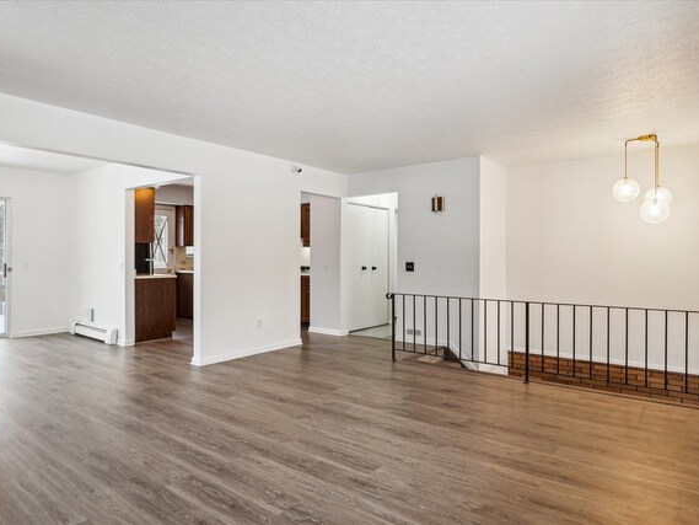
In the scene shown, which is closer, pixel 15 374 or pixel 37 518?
pixel 37 518

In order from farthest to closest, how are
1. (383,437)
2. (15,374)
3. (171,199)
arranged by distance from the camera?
(171,199) → (15,374) → (383,437)

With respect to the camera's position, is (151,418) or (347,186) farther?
(347,186)

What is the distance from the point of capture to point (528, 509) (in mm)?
2297

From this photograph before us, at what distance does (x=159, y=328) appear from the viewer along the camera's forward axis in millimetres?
6980

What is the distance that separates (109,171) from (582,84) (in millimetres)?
6413

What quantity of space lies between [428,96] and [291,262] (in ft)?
11.0

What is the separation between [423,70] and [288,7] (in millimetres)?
1166

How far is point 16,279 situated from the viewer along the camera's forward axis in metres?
7.15

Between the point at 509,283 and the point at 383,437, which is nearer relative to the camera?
the point at 383,437

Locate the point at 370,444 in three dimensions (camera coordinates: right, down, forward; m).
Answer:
(0.14, 1.23, 3.09)

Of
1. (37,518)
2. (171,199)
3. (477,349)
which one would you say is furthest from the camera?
(171,199)

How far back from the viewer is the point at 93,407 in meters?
3.83

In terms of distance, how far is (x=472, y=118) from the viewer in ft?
14.2

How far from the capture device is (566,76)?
332cm

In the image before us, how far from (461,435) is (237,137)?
3751 mm

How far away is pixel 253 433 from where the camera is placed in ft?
10.7

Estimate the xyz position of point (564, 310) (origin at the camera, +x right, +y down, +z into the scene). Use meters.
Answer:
(3.05, 0.68, 6.49)

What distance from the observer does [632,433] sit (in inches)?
130

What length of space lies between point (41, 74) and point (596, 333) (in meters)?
6.75

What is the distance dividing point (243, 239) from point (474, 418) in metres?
3.49

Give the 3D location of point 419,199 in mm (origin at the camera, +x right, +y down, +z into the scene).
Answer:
(997, -895, 6500)

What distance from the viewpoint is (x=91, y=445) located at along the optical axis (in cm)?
304
